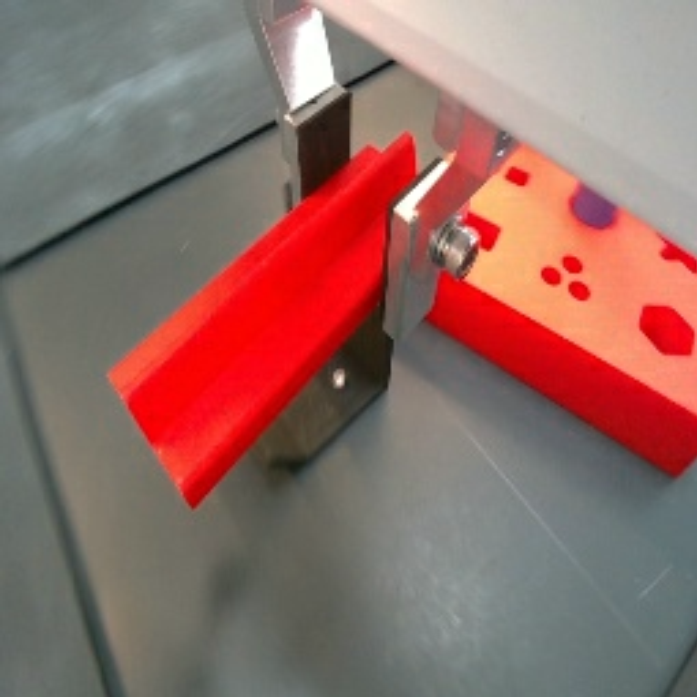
<question>The point at (x=105, y=83) is how far from the camera? In cm, please.</question>
<answer>about 41.4 centimetres</answer>
<question>Compared with the point at (x=53, y=302), is the point at (x=288, y=42) farther from the camera? True or false?</question>
<answer>false</answer>
<question>Where along the depth axis is the point at (x=66, y=168), counting from the camera? In cm, please.</question>
<answer>about 40.1 centimetres</answer>
